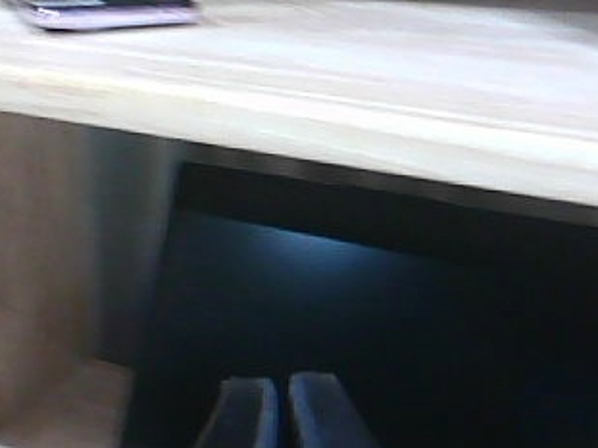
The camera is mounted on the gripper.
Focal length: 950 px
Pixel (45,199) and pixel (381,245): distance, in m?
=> Approximately 0.278 m
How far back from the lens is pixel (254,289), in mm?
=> Approximately 604 mm
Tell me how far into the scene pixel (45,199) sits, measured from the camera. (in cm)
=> Approximately 71.2 cm
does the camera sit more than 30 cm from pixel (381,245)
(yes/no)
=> Yes
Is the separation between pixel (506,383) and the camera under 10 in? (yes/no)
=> No
